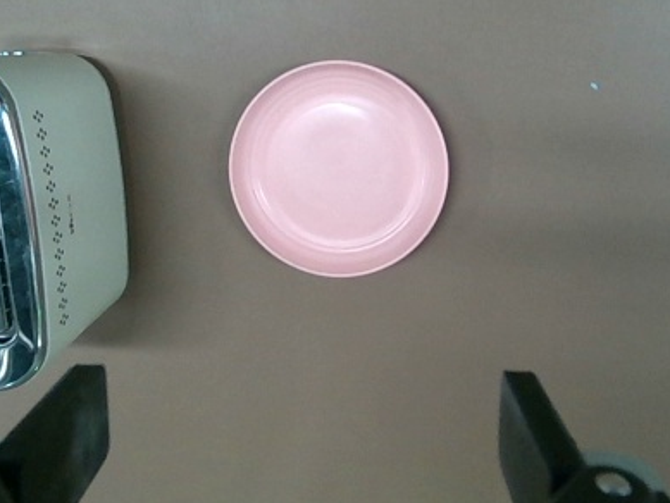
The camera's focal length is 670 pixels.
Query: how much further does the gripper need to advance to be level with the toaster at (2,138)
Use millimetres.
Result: 299mm from the fingertips.
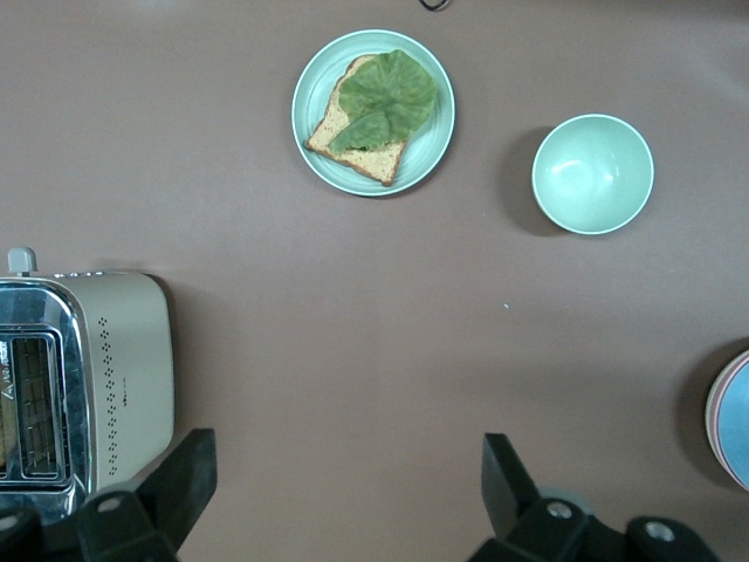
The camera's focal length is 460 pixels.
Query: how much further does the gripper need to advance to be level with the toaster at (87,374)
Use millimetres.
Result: 267mm from the fingertips.
